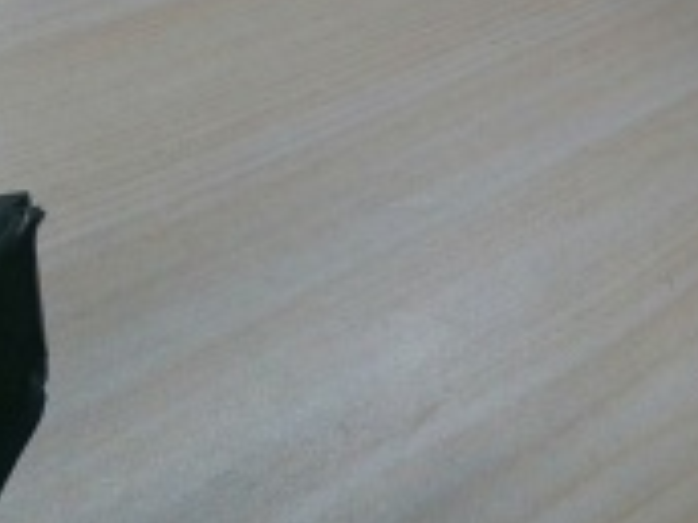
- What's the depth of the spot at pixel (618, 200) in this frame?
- 17.5 cm
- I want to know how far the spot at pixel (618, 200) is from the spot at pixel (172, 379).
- 9.4 cm
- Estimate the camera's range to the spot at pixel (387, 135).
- 17.8 cm
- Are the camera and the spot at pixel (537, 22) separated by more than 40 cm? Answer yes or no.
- no
